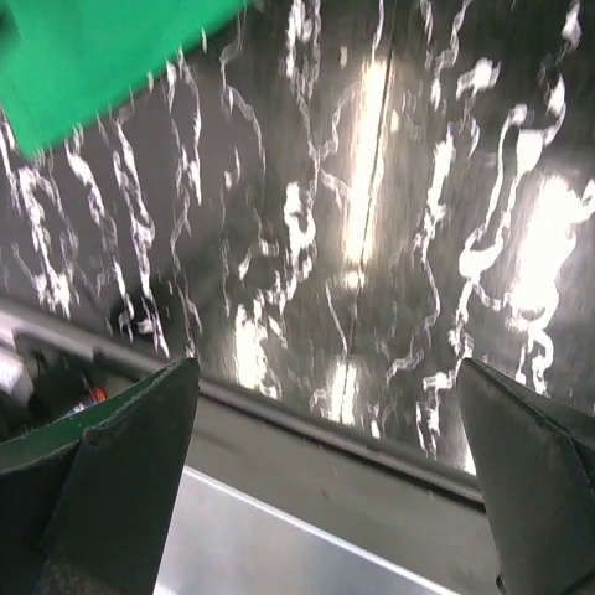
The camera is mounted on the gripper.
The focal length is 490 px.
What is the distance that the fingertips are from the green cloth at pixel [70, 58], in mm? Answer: 364mm
